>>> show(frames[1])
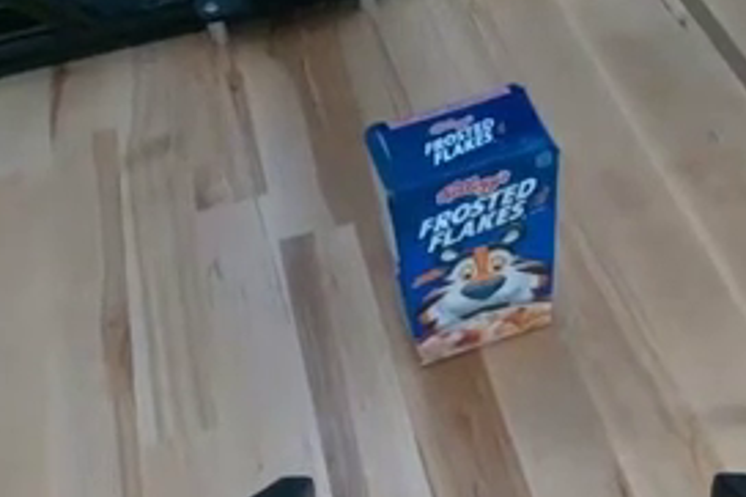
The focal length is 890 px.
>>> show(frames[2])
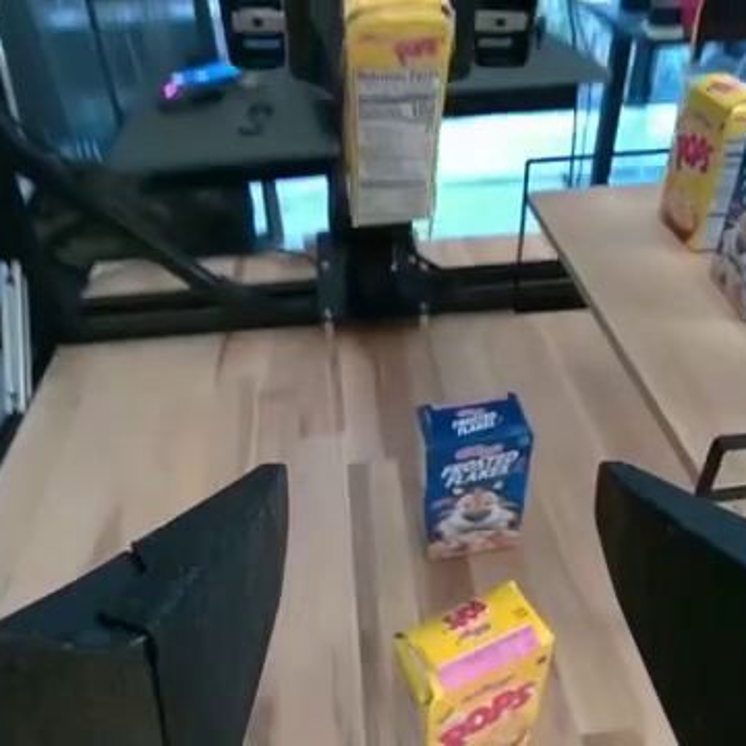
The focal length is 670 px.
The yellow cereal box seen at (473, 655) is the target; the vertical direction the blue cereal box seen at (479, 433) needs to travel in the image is down.
